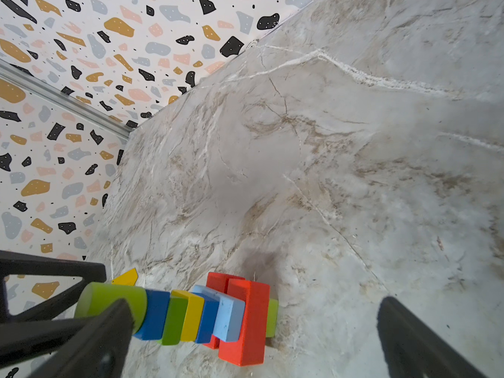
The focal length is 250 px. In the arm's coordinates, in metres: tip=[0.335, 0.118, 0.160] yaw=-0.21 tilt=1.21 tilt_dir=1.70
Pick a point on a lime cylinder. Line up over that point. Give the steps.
Lime cylinder: at (99, 294)
Going straight down, the gripper lands at: (385, 332)
Gap right in the image ≈ -0.125 m
Gap up in the image ≈ 0.019 m
Image right, in the arm's axes = (cos(yaw), sin(yaw)) = (cos(-0.21), sin(-0.21)) = (0.978, -0.208)
Image up, in the arm's axes = (-sin(yaw), cos(yaw)) = (0.208, 0.978)
Move = gap right · image right + gap up · image up = -0.125 · (0.978, -0.208) + 0.019 · (0.208, 0.978) = (-0.118, 0.045) m
Goal = tip + move = (0.335, 0.118) + (-0.118, 0.045) = (0.217, 0.163) m
Length of the move = √((-0.118)² + 0.045²) = 0.126 m
Already lined up (within 0.02 m)? 0.126 ≥ 0.02, so no
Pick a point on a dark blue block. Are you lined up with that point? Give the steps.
Dark blue block: at (206, 326)
Going straight down, the gripper lands at: (385, 332)
Gap right in the image ≈ -0.120 m
Gap up in the image ≈ 0.008 m
Image right, in the arm's axes = (cos(yaw), sin(yaw)) = (cos(-0.21), sin(-0.21)) = (0.978, -0.208)
Image up, in the arm's axes = (-sin(yaw), cos(yaw)) = (0.208, 0.978)
Move = gap right · image right + gap up · image up = -0.120 · (0.978, -0.208) + 0.008 · (0.208, 0.978) = (-0.116, 0.033) m
Goal = tip + move = (0.335, 0.118) + (-0.116, 0.033) = (0.219, 0.151) m
Length of the move = √((-0.116)² + 0.033²) = 0.121 m
Lined up (within 0.02 m)? 0.121 ≥ 0.02, so no
